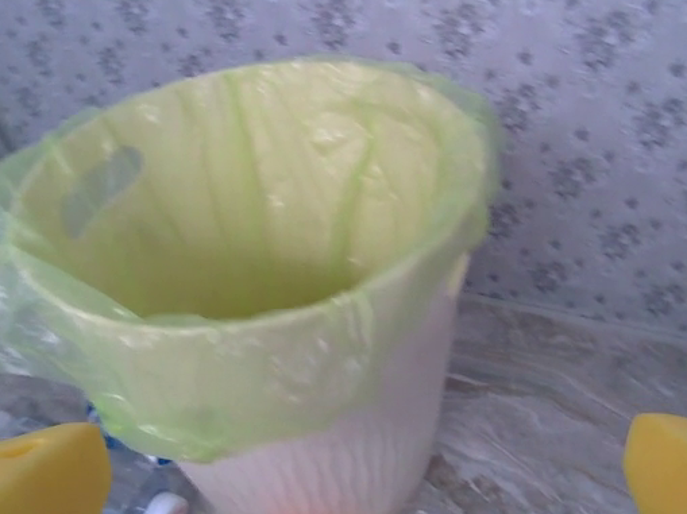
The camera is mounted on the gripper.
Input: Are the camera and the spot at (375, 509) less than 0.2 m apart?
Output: No.
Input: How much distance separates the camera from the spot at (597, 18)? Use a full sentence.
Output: The depth at the spot at (597, 18) is 0.393 m.
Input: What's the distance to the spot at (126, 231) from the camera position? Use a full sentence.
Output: In camera coordinates, the spot at (126, 231) has a depth of 0.383 m.
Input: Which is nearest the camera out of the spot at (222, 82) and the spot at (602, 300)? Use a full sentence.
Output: The nearer to the camera, of the spot at (222, 82) and the spot at (602, 300), is the spot at (222, 82).
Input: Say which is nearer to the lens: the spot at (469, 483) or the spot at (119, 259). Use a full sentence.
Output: Of the spot at (469, 483) and the spot at (119, 259), the shallower in depth is the spot at (119, 259).
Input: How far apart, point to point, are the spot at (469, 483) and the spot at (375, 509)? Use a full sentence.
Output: The spot at (375, 509) lies at a distance from the spot at (469, 483) of about 0.104 m.
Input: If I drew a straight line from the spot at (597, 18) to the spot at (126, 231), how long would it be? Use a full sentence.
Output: The Euclidean distance from the spot at (597, 18) to the spot at (126, 231) measures 0.389 m.
